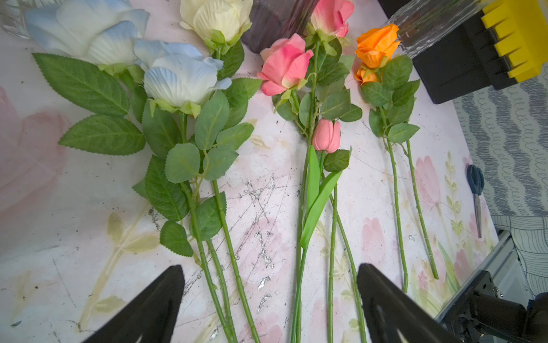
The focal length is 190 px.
Operator: Applying a synthetic depth-of-field filter focused right near the lens, which would lose more detail, the pale-blue roses near x=180, y=77 or the pink roses near x=284, y=63?
Robot: the pink roses
Operator: Relative to the pale-blue roses near x=180, y=77, is the camera's pointing error a leftward one?
Robot: no
Operator: Is the sign of range_to(the pink roses near x=284, y=63) minus range_to(the pale-blue roses near x=180, y=77) positive or negative?
Robot: positive
Operator: In a horizontally mirrored copy of this shot, the pale-blue roses near x=180, y=77 sits on which side of the pink roses near x=284, y=63, left or right?
Robot: right
